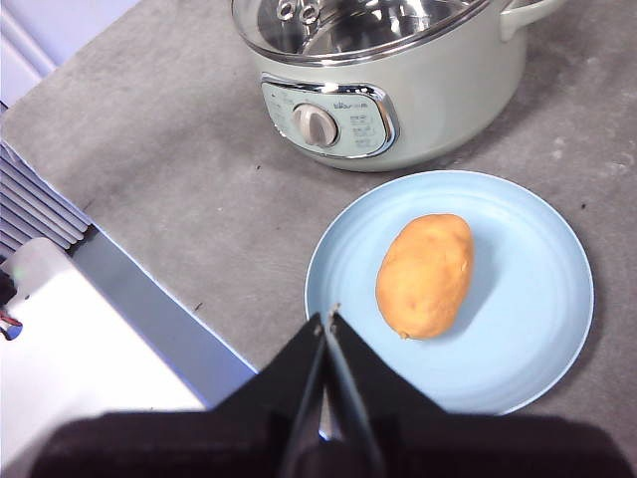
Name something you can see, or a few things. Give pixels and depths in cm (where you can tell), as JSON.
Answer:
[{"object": "orange-brown potato", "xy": [426, 276], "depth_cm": 29.3}, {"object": "sage-green steamer", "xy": [439, 111], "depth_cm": 34.8}, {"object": "white block", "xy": [60, 339], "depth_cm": 43.2}, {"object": "light-blue plate", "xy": [538, 329], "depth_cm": 30.9}, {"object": "glass lid", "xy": [347, 30]}]

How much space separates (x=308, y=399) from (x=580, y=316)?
0.875ft

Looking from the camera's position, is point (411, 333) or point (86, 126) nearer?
point (411, 333)

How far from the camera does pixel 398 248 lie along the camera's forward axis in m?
0.314

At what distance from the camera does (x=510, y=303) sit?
0.323m

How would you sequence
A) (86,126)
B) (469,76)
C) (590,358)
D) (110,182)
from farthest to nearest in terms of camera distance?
(86,126), (110,182), (469,76), (590,358)

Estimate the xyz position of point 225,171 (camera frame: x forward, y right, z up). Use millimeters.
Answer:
(489, -110, 72)

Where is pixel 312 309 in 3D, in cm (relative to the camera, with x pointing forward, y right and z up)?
(35.0, -1.1, -5.6)

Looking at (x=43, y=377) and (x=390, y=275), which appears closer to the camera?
(x=390, y=275)

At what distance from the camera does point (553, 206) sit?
35.9cm

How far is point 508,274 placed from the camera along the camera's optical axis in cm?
33.5

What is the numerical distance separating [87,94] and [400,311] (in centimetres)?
59.8

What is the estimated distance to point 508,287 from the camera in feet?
1.083

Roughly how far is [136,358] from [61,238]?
1.373 meters

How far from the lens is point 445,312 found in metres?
0.298

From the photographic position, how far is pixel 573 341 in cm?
29.0

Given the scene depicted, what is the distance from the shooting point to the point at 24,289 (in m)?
0.483

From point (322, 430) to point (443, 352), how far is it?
0.125m
